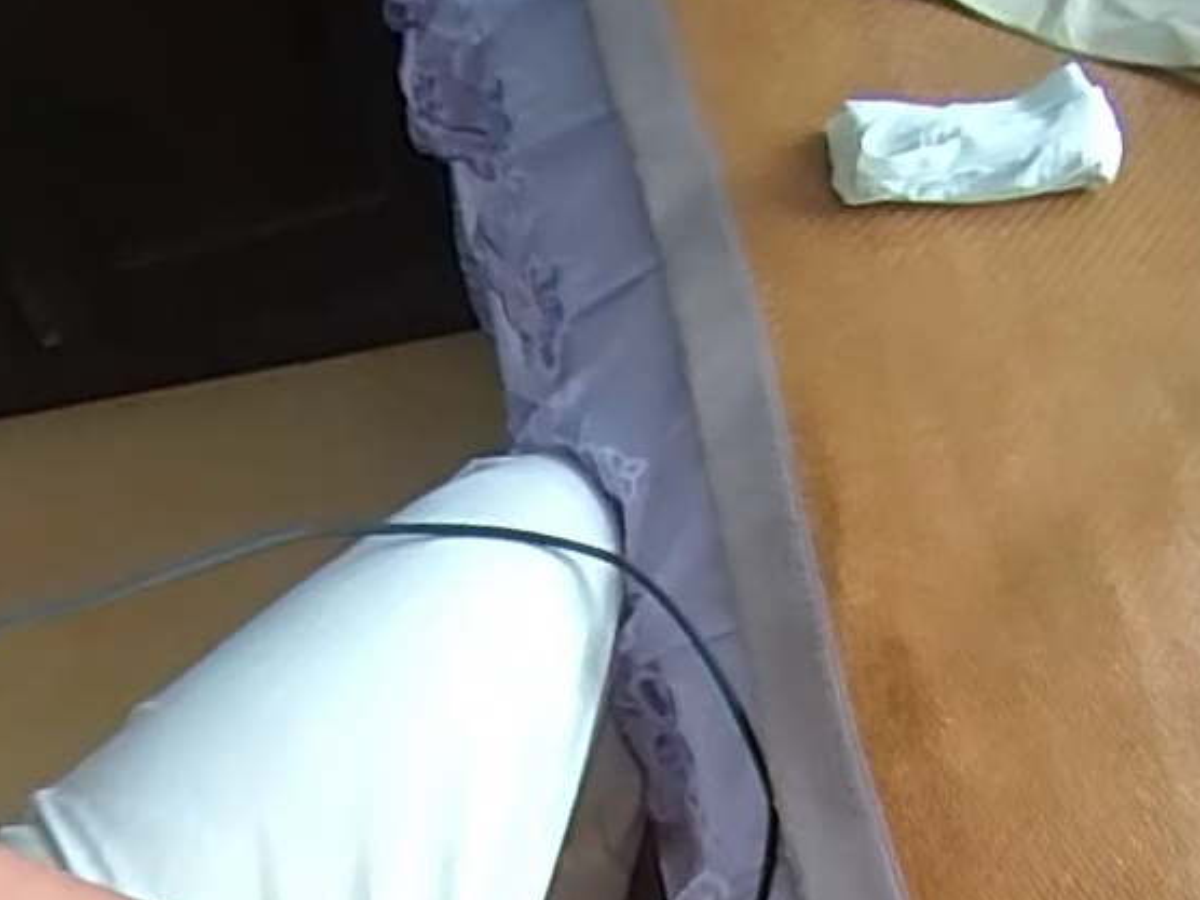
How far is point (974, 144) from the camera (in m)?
0.64
